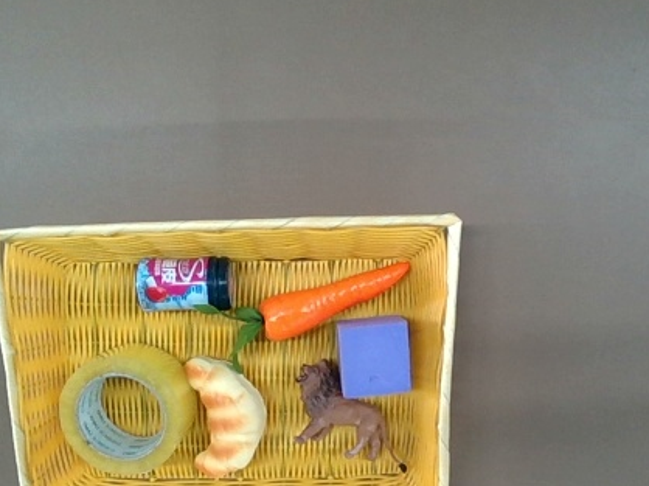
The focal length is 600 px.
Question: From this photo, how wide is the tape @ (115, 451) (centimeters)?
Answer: Somewhere near 11.7 centimeters.

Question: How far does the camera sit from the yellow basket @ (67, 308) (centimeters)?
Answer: I'd estimate 56.4 centimeters.

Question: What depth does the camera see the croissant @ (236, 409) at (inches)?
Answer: 21.2 inches or so.

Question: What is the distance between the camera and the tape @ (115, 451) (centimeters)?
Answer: Maybe 54.7 centimeters.

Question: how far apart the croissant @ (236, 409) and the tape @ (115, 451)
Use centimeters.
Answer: They're about 11.9 centimeters apart.

